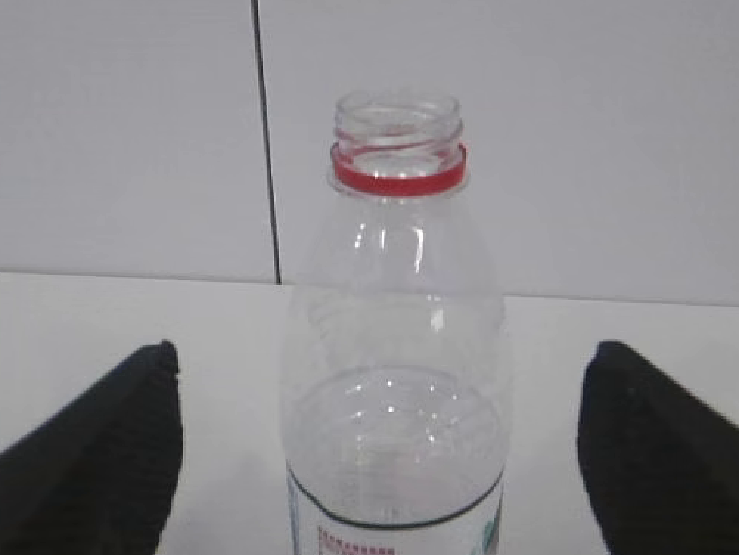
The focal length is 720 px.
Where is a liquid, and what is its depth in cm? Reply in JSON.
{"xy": [390, 446], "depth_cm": 17.5}
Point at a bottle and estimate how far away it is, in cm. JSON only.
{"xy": [397, 363], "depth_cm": 17.1}
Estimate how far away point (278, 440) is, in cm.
38.2
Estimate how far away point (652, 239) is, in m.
0.463
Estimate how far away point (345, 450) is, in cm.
17.7
